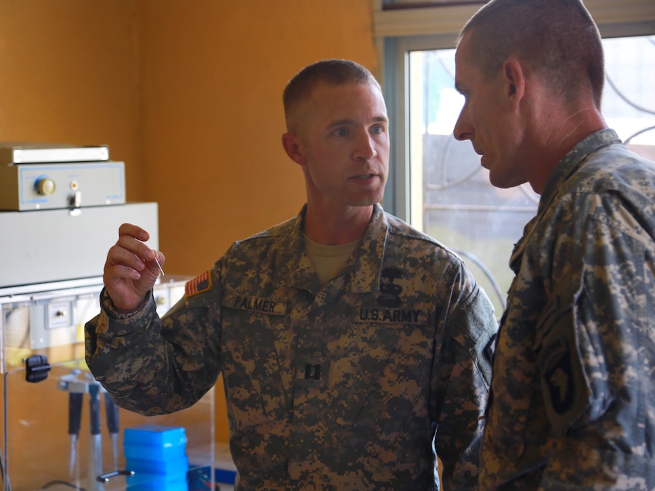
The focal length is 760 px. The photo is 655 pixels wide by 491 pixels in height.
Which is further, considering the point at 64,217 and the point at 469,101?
the point at 64,217

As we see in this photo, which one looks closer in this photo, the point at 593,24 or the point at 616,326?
the point at 616,326

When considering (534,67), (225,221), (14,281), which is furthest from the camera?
(225,221)

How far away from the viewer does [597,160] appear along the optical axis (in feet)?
3.08

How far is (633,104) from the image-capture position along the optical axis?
248cm

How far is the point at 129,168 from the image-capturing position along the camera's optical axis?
3.20 metres

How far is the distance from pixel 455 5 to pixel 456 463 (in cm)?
176

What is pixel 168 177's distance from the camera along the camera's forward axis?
3.23 meters

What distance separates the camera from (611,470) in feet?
2.62

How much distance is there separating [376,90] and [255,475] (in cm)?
82

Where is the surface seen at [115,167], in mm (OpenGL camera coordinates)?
(-604, 222, -2165)

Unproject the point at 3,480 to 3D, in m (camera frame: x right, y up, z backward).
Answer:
(-0.82, -0.60, -1.92)

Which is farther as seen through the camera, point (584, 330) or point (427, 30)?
point (427, 30)

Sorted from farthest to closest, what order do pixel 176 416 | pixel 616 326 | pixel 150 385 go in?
pixel 176 416 > pixel 150 385 > pixel 616 326

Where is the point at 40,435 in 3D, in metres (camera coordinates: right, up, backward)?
(-0.77, -0.51, -2.05)

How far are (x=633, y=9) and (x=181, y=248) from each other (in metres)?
1.91

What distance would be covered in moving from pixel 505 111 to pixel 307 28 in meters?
1.96

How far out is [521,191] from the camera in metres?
2.68

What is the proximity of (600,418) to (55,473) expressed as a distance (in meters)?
1.71

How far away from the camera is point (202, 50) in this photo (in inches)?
122

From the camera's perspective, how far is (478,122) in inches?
41.8

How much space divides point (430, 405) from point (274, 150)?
1.72 m

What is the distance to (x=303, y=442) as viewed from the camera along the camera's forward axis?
143 cm
